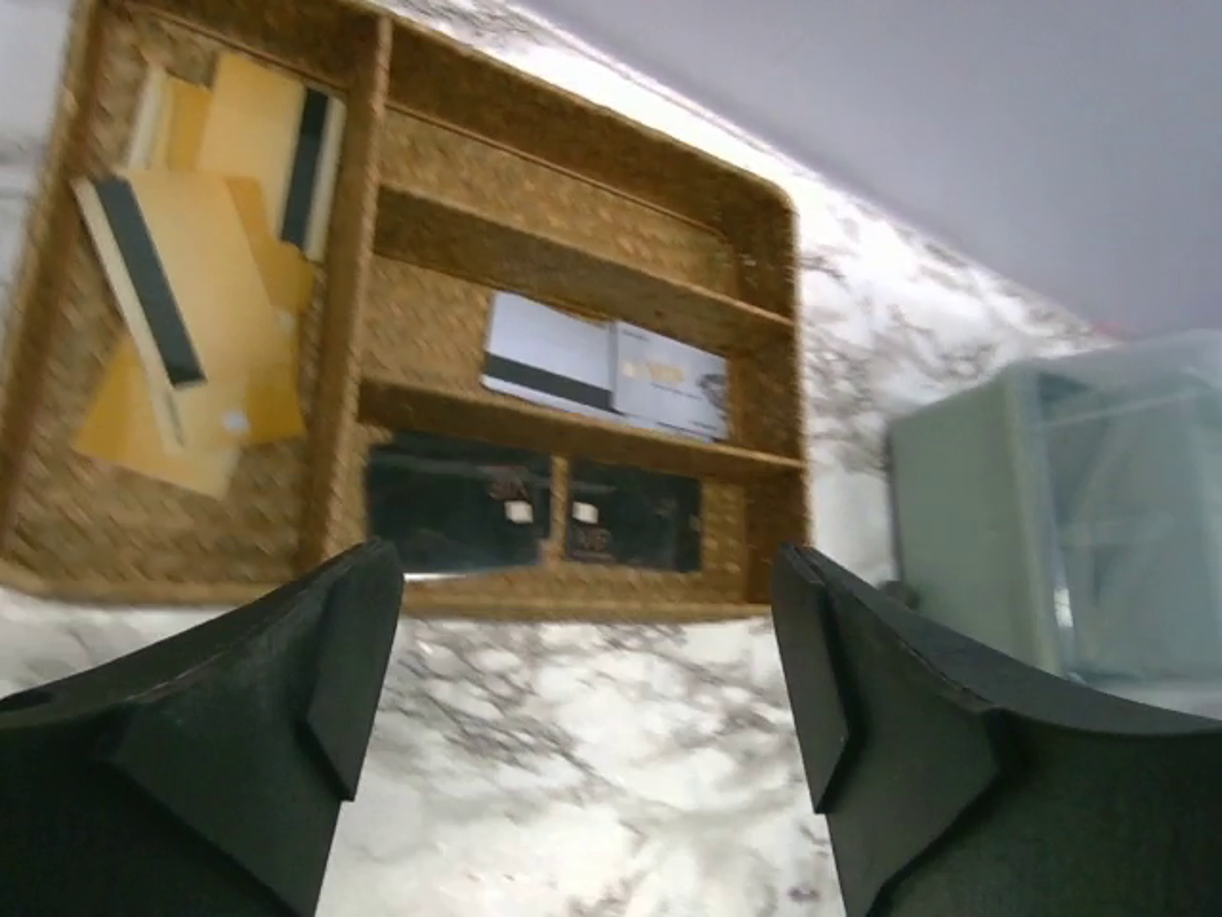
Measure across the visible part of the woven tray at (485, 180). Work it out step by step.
True size ≈ 35.1 cm
Opposite edges: (15, 293), (793, 324)
Apparent size = √((793 − 15)² + (324 − 293)²) = 779 px
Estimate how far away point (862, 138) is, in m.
0.547
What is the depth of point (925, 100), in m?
0.505
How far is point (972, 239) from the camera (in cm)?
66.1
